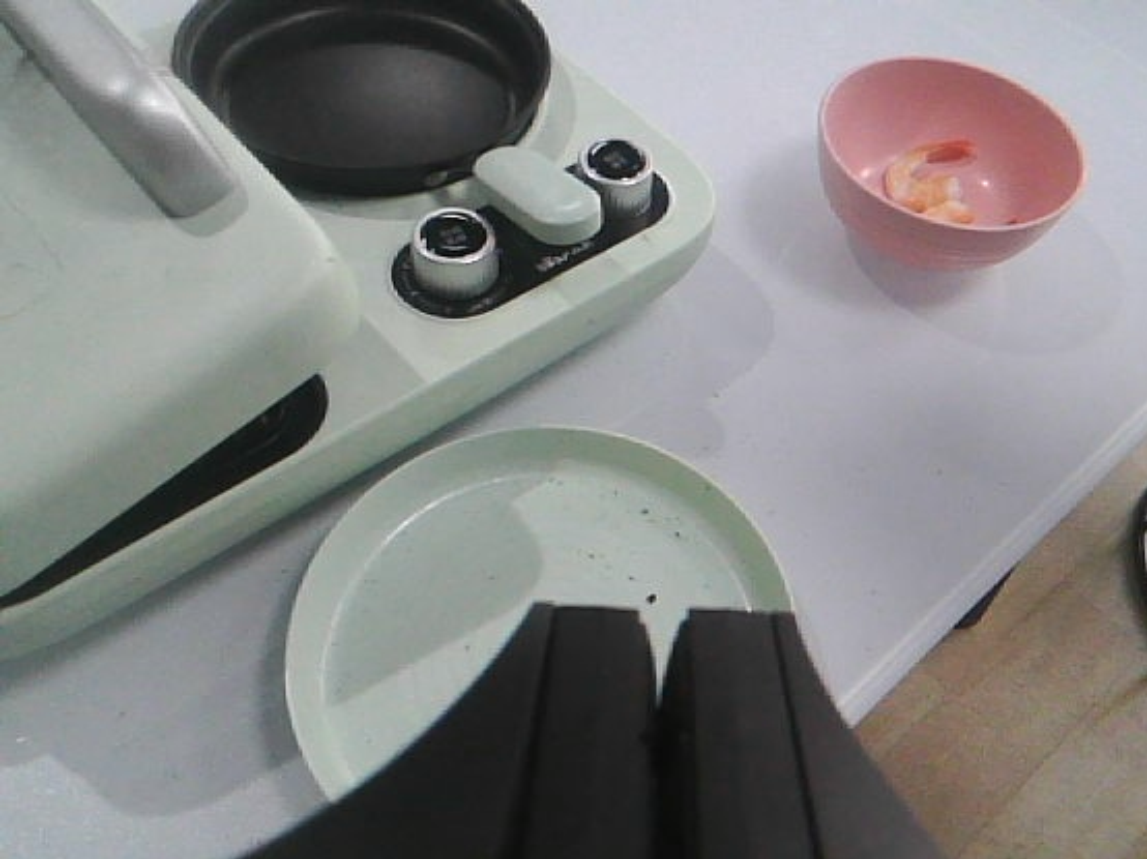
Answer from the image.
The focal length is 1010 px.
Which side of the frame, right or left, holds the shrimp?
right
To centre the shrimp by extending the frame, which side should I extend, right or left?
right
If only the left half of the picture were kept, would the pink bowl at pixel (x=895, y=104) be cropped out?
yes
